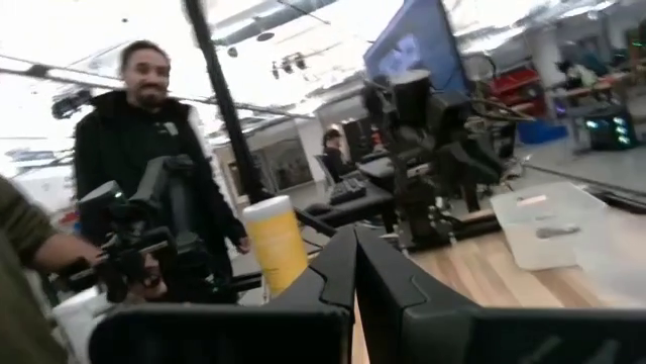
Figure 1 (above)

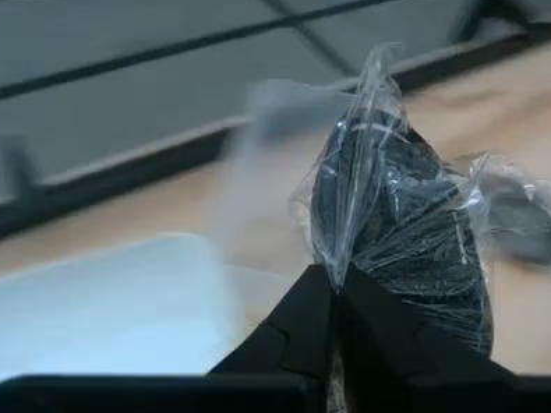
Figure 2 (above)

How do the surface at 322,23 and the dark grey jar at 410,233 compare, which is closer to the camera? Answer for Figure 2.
The dark grey jar at 410,233 is closer to the camera.
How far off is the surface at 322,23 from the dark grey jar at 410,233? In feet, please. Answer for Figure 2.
Straight line: 7.9 ft.
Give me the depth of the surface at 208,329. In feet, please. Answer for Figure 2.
It's 1.0 ft away.
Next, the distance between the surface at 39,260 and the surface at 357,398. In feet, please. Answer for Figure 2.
About 1.0 ft.
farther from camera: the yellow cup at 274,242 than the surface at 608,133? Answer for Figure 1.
Nope.
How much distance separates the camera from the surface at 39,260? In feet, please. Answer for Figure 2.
I'd say 1.1 ft.
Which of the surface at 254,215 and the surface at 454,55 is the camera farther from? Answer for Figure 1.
The surface at 454,55, it's more distant.
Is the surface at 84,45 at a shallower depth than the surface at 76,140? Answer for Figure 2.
Nope.
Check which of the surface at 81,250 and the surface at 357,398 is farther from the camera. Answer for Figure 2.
Probably the surface at 81,250.
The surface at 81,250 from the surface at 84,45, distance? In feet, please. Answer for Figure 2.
About 6.4 ft.
